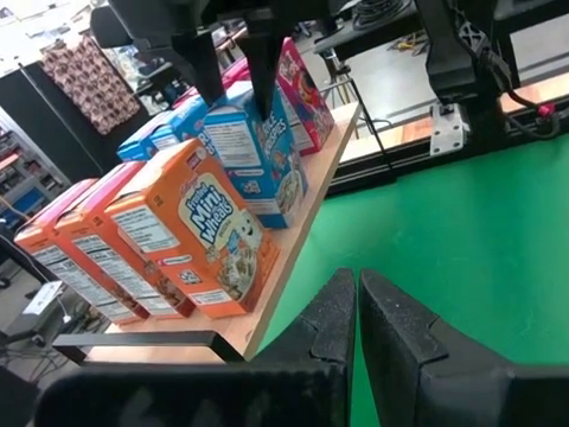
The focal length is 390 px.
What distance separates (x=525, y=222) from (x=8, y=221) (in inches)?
128.69

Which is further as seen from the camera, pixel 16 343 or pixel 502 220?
pixel 16 343

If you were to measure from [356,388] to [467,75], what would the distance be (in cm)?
38.9

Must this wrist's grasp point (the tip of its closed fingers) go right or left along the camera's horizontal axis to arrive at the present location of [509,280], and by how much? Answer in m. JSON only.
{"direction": "right", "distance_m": 0.205}

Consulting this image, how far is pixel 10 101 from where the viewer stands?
14.978 feet

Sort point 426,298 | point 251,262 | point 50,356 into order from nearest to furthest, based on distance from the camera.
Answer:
point 251,262 < point 426,298 < point 50,356

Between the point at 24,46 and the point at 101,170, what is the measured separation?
166.1 cm

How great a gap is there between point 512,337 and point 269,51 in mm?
317

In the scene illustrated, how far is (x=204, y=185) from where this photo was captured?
11.23 inches

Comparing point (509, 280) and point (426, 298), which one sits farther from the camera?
point (426, 298)

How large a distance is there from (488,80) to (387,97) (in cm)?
278.7

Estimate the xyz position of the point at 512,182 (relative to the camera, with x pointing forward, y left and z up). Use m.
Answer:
(0.463, -0.292, 0.040)

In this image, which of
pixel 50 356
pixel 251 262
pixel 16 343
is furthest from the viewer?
pixel 16 343

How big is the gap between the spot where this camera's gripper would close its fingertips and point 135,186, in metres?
0.19

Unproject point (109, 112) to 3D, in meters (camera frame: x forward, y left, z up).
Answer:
(5.349, 2.312, 1.349)

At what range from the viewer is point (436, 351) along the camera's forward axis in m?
0.06

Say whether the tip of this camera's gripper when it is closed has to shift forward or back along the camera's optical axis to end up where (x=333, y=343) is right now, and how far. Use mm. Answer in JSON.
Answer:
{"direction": "back", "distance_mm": 44}

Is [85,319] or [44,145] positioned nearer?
[85,319]

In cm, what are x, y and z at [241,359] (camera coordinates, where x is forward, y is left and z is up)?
(26.3, 2.9, -9.9)

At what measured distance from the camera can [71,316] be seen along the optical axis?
279.5 centimetres

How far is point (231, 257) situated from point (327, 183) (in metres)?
0.16

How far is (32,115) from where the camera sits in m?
4.71

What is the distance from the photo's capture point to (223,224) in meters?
0.29

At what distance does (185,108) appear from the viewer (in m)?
0.40

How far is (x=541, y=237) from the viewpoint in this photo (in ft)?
1.25

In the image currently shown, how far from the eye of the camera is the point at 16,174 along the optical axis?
4535 millimetres

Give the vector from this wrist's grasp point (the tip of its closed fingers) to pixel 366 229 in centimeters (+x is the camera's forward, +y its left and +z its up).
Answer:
(44.3, -10.0, -0.3)
